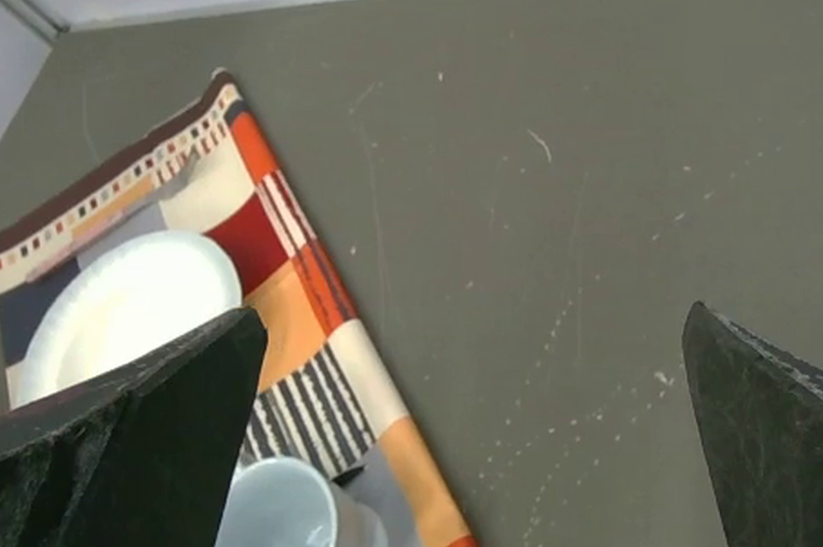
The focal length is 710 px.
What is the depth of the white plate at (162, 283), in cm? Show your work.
Physical size ≈ 19.5 cm
Edges: (26, 355), (223, 251)
Size in pixels = √((223 − 26)² + (355 − 251)²) = 223 px
Depth = focal length × physical size / size in pixels = 710 × 19.5 / 223 = 62.1 cm
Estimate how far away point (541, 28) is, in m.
0.658
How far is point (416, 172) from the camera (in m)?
0.616
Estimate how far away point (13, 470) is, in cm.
7.0
